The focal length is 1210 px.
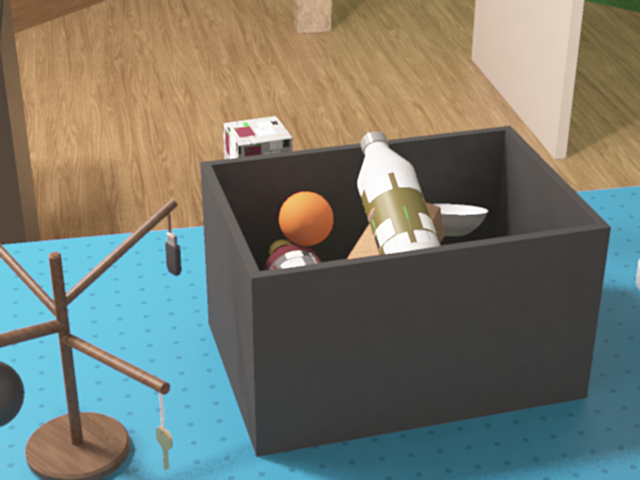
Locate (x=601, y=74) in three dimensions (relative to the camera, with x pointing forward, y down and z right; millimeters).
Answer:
(4163, -568, 965)

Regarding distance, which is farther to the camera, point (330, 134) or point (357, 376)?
point (330, 134)

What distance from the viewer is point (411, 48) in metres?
4.369

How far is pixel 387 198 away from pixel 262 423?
268 millimetres

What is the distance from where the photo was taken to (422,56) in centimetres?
430.1

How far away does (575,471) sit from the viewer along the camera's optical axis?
1.253 metres

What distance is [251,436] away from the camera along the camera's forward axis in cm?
128.3

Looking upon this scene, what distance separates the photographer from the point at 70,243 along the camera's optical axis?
1.655 meters

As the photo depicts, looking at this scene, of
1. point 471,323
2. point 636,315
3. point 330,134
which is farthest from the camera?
point 330,134

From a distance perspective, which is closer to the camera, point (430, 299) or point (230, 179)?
point (430, 299)

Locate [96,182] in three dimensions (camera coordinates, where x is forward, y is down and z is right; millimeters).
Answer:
(3447, -163, -635)

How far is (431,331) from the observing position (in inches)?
49.32

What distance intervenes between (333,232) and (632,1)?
3581 millimetres

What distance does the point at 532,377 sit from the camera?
52.07 inches

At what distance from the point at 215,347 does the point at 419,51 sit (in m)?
3.048

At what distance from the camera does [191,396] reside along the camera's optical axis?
136.0 centimetres

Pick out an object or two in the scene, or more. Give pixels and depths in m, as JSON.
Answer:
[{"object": "bottle", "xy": [393, 199], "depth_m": 1.274}, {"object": "USB stick", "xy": [173, 255], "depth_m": 1.253}]

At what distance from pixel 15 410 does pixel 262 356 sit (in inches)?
9.56
